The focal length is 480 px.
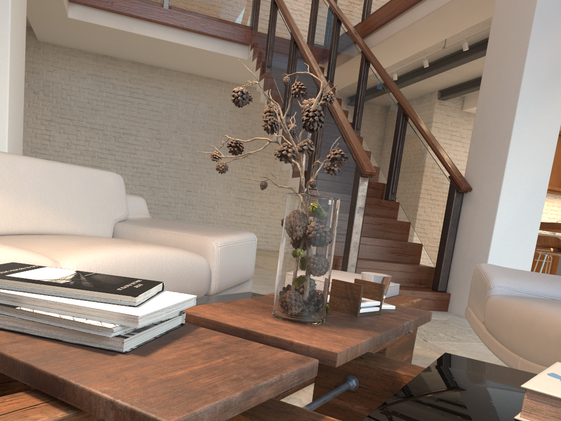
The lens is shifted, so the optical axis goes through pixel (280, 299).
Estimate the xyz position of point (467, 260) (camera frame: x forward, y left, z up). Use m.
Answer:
(3.90, -1.52, 0.32)

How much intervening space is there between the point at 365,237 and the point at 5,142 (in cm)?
289

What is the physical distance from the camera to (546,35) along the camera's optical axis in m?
3.46

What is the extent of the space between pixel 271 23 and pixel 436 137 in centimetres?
356

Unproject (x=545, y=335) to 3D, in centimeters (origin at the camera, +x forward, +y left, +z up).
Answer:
(148, -82, -11)

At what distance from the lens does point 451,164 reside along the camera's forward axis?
407 cm

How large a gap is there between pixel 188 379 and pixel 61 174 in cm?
208

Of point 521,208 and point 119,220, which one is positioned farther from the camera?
point 521,208

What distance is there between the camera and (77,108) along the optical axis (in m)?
7.72

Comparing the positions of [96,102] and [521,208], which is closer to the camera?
[521,208]

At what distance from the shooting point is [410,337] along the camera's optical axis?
1900 millimetres

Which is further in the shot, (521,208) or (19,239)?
(521,208)

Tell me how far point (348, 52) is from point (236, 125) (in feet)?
9.88

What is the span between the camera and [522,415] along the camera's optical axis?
2.43ft

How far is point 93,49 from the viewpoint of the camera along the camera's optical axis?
293 inches

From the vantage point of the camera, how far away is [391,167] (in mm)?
4871

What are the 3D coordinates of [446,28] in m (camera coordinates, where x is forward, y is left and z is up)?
(5.21, -1.81, 2.96)

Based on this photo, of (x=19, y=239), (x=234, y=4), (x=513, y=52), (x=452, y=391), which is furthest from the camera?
(x=234, y=4)

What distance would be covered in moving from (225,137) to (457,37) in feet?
13.7

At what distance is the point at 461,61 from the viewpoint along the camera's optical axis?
20.4ft

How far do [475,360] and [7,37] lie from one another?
8.89ft

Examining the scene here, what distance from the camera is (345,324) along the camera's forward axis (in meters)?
1.10

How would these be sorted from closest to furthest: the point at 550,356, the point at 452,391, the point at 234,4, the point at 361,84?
the point at 452,391
the point at 550,356
the point at 361,84
the point at 234,4
